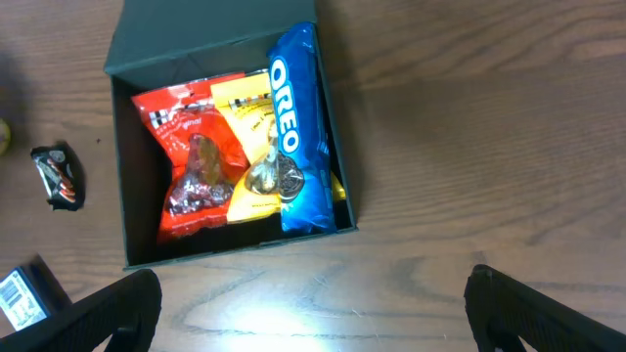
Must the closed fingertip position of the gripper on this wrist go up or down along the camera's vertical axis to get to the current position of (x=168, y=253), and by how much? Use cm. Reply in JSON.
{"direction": "down", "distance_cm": 4.0}

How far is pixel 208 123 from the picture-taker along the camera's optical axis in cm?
31.2

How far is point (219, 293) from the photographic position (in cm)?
32.9

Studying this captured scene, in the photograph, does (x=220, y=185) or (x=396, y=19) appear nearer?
(x=220, y=185)

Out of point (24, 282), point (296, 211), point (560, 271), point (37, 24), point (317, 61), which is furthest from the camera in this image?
point (37, 24)

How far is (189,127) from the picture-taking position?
31.2 cm

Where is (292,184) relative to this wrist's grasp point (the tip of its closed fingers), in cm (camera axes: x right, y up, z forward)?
(-1.3, 2.7, 15.5)

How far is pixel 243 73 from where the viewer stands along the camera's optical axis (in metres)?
0.321

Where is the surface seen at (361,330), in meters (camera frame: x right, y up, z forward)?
(0.050, -0.153, 0.308)

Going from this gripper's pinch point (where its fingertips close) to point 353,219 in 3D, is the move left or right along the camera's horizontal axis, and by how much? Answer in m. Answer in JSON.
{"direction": "right", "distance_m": 0.034}

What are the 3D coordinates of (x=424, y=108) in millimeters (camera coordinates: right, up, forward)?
(120, 69, 330)

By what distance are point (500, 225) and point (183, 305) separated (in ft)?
1.085

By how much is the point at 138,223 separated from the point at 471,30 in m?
0.385

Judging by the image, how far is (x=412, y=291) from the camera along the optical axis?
308 millimetres

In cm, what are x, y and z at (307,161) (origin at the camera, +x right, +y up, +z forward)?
(-0.2, 1.0, 25.1)

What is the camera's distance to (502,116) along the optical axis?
12.58 inches

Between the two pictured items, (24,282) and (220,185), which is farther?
(24,282)

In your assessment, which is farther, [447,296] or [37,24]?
[37,24]

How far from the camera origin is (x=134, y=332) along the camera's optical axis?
85mm

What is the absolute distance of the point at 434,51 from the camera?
1.106ft

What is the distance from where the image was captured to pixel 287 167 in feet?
0.838

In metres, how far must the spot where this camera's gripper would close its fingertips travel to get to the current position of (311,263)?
0.234

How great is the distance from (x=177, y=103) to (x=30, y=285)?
25.0 cm

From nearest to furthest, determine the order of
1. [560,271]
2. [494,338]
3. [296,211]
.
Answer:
1. [494,338]
2. [296,211]
3. [560,271]

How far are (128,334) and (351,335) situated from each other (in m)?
0.267

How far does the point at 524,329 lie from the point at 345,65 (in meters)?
0.319

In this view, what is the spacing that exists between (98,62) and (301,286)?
1.180ft
